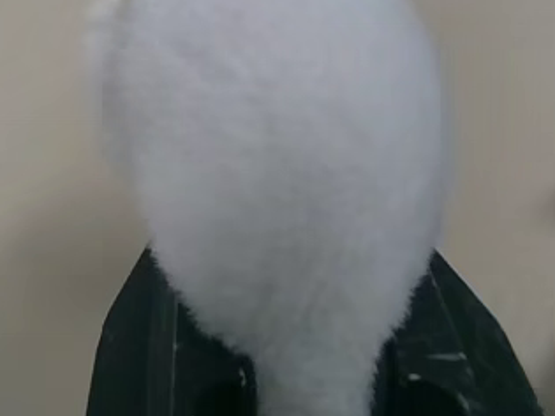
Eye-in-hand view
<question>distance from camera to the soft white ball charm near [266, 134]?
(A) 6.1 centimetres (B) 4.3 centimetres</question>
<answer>A</answer>
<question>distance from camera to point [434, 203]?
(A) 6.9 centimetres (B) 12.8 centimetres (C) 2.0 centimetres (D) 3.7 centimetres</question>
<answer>A</answer>
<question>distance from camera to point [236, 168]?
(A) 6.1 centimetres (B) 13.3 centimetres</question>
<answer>A</answer>
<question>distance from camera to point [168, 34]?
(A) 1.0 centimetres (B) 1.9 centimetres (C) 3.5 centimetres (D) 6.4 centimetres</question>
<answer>D</answer>
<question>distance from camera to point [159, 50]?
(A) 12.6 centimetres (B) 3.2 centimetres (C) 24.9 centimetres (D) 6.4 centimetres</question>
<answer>D</answer>
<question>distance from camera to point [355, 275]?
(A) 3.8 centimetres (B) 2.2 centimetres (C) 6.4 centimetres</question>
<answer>C</answer>
